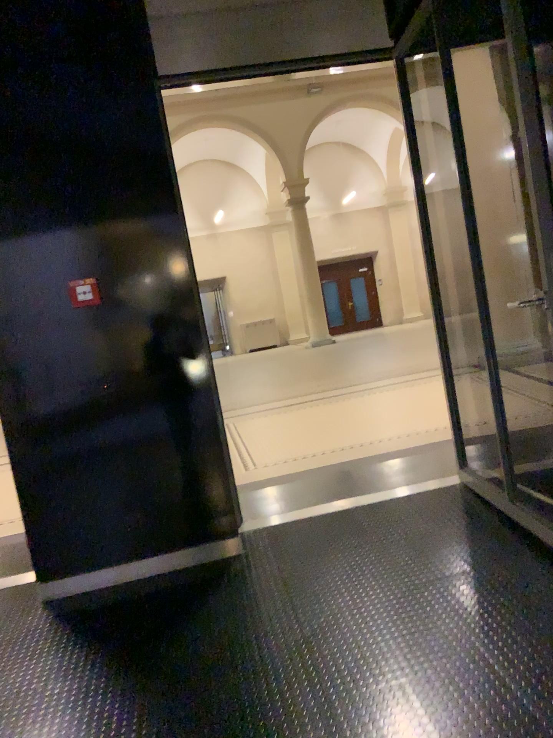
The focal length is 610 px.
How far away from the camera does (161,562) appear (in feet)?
10.1

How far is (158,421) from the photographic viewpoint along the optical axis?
121 inches

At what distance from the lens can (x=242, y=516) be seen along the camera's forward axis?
12.1 feet

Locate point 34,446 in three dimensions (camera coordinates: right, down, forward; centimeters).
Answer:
(-119, 42, 304)

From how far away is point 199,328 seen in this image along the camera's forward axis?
3.17 m

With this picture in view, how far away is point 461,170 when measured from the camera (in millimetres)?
2871

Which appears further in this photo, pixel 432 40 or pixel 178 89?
pixel 178 89

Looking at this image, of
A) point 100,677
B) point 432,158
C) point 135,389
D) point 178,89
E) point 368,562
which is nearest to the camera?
point 100,677

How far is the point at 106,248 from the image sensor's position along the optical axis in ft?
9.84

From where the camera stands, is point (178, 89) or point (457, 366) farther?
point (457, 366)

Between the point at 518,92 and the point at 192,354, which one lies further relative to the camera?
the point at 192,354

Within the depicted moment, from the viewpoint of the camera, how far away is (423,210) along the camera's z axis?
11.7ft

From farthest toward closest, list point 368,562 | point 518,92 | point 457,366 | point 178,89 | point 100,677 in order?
point 457,366 > point 178,89 > point 368,562 > point 100,677 > point 518,92

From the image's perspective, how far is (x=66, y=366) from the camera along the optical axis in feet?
9.81

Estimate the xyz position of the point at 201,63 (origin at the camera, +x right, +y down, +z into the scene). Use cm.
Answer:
(-40, -161, 332)

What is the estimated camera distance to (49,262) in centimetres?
298

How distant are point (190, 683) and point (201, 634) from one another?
318 millimetres

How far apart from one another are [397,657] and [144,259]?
2072 millimetres

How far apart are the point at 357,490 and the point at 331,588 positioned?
124 centimetres

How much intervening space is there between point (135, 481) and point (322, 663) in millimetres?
1367

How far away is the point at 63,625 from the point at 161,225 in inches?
75.5

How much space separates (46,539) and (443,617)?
193 centimetres

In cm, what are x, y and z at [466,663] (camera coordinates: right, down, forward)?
(64, 101, 205)
